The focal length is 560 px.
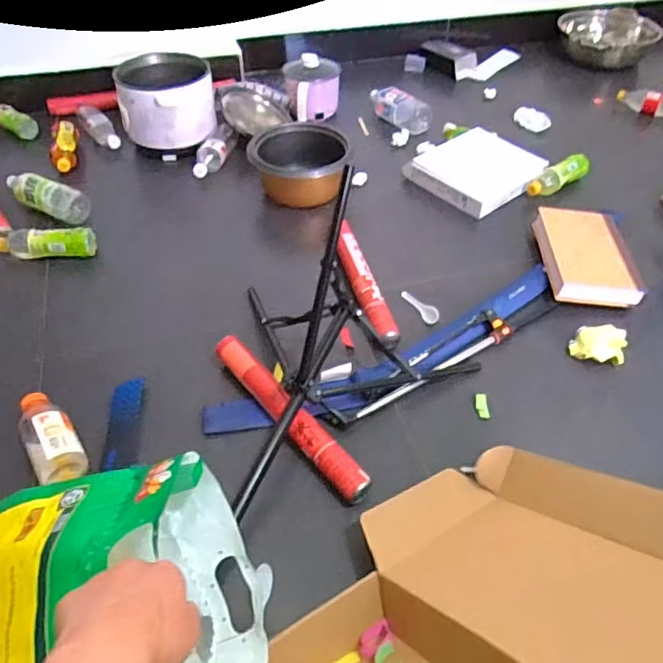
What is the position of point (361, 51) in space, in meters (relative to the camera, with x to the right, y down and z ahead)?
(0.114, -1.051, 2.105)

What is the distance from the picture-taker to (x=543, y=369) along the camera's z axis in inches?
40.52

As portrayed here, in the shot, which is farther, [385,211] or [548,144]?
[548,144]

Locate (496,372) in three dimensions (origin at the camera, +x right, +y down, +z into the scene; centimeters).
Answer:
(30.4, 7.6, 102.8)

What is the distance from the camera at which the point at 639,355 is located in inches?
43.00

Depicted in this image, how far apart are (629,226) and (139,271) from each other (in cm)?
119.9

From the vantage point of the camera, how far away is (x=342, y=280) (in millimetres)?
1193

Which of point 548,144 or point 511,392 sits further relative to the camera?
point 548,144

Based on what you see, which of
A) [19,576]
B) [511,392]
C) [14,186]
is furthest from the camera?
[14,186]

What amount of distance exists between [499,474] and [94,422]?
28.87 inches

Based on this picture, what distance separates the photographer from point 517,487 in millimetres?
842

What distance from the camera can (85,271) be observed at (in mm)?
1221

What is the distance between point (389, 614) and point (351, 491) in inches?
6.87

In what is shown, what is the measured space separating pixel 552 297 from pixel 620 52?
1.46m

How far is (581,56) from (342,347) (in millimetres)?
1723

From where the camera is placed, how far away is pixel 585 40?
2111 mm

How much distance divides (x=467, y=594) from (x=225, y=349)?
0.56 meters

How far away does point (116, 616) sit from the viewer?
0.30m

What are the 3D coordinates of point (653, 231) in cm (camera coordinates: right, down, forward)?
(79.6, -24.7, 138.4)

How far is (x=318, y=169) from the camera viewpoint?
4.518ft

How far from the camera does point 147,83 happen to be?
150.6 cm

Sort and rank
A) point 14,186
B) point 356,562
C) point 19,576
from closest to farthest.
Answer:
point 19,576 < point 356,562 < point 14,186

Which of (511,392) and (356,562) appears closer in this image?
(356,562)
